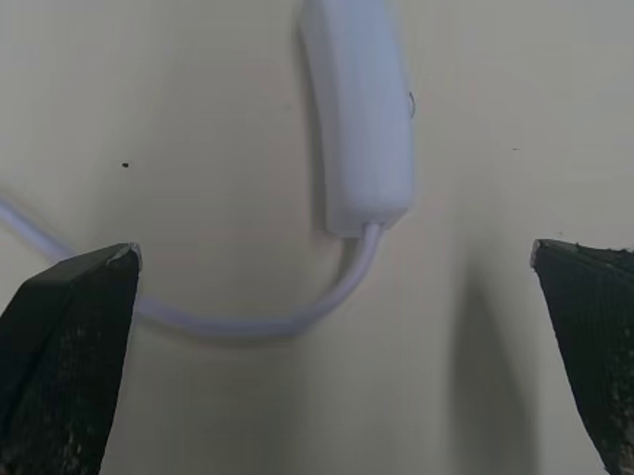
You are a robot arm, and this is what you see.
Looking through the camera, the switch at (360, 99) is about 11.2 cm away.
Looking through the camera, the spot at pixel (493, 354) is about 11.9 cm away.
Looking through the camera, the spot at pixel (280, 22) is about 13.7 cm away.
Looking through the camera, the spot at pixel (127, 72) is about 13.4 cm away.
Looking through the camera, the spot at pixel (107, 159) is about 12.8 cm away.
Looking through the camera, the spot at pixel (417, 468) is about 11.4 cm away.
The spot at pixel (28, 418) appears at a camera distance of 6.1 cm.
